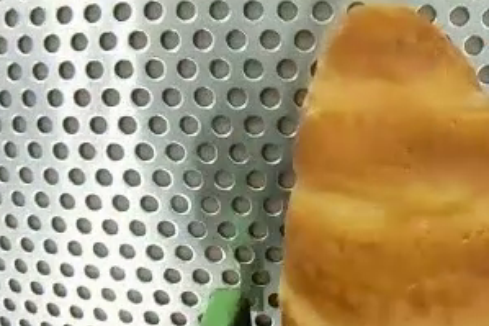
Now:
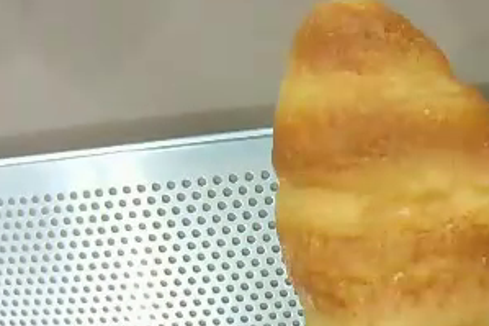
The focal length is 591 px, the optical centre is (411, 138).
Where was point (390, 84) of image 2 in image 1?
moved
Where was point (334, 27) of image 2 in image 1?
moved
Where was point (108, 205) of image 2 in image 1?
out of view
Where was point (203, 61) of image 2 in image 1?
out of view
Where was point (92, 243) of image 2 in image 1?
out of view
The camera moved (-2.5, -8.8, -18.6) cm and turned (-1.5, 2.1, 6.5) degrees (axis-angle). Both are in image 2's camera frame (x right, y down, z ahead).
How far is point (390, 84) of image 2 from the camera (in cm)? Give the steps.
Same point in image 1: it moved, so can't triangulate
Depth by eye ≈ 10.4 cm
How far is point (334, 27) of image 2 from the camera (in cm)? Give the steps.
Same point in image 1: it moved, so can't triangulate
Depth by eye ≈ 10.8 cm
